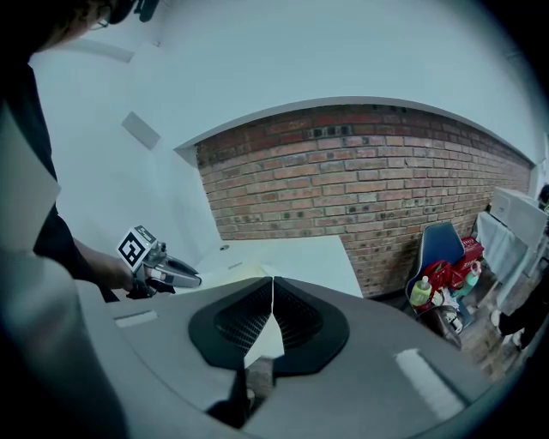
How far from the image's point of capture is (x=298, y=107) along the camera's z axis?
1.488ft

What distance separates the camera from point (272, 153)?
624 mm

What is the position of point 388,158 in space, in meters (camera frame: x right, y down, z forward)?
(0.574, -0.292, 0.506)

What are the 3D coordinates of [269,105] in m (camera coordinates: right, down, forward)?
(-0.024, -0.425, 0.414)

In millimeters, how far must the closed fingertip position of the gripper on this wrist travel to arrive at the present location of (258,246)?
672

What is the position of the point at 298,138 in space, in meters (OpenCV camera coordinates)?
(0.112, -0.374, 0.572)

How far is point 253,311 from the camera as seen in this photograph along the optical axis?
0.263 feet

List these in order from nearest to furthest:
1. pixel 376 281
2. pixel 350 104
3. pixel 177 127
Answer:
1. pixel 350 104
2. pixel 177 127
3. pixel 376 281

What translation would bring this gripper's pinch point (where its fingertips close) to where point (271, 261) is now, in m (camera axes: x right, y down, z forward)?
(-0.015, 0.175, 0.511)

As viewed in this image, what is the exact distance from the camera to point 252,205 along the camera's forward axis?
29.58 inches

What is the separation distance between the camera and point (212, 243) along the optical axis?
83.0cm

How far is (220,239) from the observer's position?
35.64 inches

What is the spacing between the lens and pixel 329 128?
523 millimetres

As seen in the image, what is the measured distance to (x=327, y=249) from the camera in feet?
2.034

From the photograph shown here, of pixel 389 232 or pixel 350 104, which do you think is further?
pixel 389 232

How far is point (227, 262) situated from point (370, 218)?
829 millimetres

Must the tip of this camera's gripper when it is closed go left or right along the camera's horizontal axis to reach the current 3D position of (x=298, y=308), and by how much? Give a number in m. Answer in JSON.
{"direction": "right", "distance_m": 0.022}

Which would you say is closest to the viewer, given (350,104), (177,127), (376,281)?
(350,104)

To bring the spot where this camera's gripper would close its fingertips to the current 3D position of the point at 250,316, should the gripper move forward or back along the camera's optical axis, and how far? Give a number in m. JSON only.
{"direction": "back", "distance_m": 0.030}

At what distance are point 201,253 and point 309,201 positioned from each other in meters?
0.729

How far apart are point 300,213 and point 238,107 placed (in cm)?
59.9

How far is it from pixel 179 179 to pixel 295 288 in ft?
2.700

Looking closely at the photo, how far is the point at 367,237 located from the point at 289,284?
808mm

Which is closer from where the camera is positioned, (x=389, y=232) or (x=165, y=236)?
(x=165, y=236)

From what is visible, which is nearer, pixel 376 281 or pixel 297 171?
pixel 297 171

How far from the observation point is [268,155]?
0.632 meters

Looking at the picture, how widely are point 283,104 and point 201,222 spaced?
777 mm
